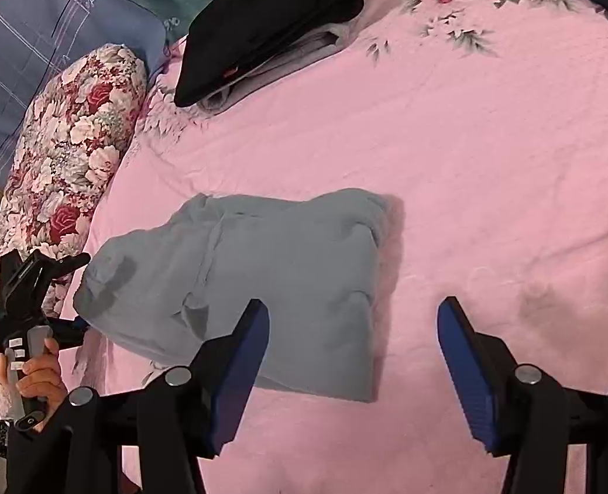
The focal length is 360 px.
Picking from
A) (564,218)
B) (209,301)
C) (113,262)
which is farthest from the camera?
(113,262)

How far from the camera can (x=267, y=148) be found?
377 mm

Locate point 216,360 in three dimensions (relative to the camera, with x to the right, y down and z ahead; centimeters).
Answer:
(-2.4, 3.1, 9.2)

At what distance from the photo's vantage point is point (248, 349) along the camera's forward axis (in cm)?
10.5

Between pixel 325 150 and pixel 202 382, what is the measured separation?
27.2cm

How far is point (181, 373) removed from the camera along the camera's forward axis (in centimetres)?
8.4

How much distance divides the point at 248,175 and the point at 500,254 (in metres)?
0.268

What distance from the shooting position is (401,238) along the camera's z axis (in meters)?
0.232

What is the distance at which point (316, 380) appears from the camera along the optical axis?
20.8cm

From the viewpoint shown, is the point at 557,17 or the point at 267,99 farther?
the point at 267,99

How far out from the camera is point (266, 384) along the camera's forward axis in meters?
0.232

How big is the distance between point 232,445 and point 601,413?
22.4 centimetres

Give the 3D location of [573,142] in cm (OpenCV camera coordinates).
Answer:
(17.7, -6.7, 18.2)

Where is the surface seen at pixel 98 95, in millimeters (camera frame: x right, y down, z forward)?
(-454, -307, 632)

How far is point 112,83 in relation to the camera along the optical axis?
644 mm

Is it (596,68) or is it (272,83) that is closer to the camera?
(596,68)

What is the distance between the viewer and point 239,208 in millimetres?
334

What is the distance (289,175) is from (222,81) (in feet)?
0.601

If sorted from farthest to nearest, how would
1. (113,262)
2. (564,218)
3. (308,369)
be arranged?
(113,262) > (308,369) > (564,218)

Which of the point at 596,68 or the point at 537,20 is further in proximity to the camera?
the point at 537,20

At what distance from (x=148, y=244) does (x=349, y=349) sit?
0.945 feet

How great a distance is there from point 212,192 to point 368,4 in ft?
1.014

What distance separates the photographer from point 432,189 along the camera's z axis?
234 millimetres
